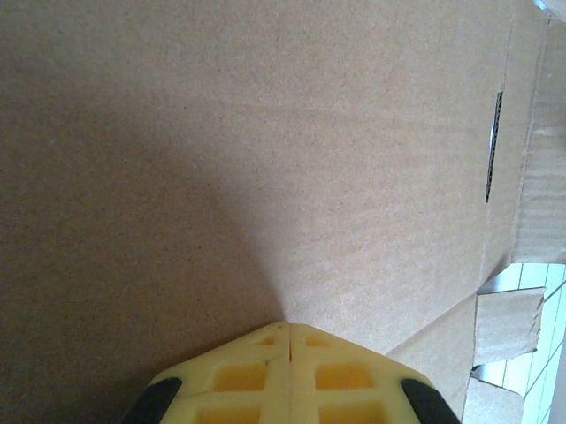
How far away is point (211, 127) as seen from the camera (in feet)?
0.239

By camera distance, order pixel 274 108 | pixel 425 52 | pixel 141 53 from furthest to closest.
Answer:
pixel 425 52 > pixel 274 108 > pixel 141 53

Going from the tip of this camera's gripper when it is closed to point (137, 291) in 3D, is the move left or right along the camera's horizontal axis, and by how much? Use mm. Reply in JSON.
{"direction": "left", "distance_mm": 29}

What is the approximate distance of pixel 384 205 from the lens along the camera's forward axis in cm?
12.1

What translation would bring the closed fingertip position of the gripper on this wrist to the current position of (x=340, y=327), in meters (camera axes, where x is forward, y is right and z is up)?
(0.020, 0.018, -0.003)

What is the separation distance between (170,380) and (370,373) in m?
0.038

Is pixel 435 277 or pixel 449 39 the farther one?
pixel 435 277

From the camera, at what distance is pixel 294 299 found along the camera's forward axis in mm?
97

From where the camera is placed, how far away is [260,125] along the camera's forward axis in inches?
3.18

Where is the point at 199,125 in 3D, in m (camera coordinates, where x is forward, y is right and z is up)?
(0.071, -0.017, 0.018)

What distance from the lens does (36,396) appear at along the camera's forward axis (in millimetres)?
59

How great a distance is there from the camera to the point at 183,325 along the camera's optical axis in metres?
0.075

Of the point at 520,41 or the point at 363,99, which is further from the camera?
the point at 520,41

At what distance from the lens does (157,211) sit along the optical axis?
6.8cm

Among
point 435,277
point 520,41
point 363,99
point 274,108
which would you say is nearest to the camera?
point 274,108

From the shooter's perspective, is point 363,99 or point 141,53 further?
point 363,99

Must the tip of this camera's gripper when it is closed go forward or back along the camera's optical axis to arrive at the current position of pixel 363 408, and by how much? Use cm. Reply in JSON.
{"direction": "back", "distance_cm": 3.4}

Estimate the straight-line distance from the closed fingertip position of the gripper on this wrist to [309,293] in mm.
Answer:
15

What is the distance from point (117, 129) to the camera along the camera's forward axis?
61mm

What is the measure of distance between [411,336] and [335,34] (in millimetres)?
125

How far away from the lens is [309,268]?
99 mm

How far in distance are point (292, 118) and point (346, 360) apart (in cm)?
5.7

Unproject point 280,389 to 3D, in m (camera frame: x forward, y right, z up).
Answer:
(0.062, 0.000, -0.031)

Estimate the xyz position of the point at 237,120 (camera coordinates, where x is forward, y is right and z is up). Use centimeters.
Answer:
(7.7, -1.0, 2.0)

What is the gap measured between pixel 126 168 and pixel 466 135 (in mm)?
151

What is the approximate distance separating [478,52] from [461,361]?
0.166 m

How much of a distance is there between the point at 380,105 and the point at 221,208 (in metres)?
0.065
